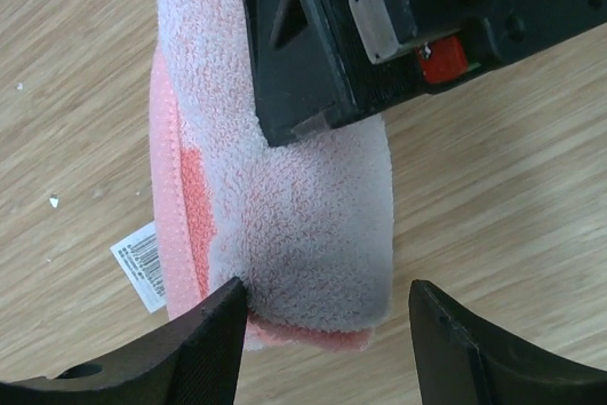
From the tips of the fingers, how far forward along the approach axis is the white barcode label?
Around 4.0 cm.

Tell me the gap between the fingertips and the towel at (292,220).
Around 3.7 cm.

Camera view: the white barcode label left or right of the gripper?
Left.

